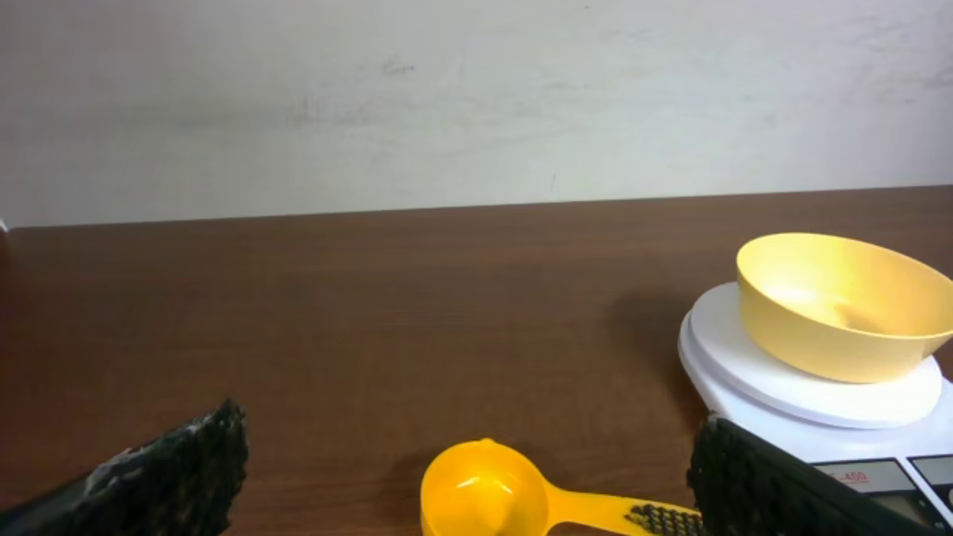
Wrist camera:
(1) Aligning with the small yellow scoop at (x=487, y=493). Lateral correction? Vertical correction? Use millimeters. Leave out the unit. Count left and up as positive.
Solution: (-6, -148)
(2) what sideways move puts the gripper in line with the white scale at (x=868, y=431)? Use millimeters. Leave out the unit. Positive means left.
Solution: -223
(3) How far away does the white scale at (x=868, y=431) sit from the point where this was shot? Use millimeters. Leave out the unit.
Solution: 271
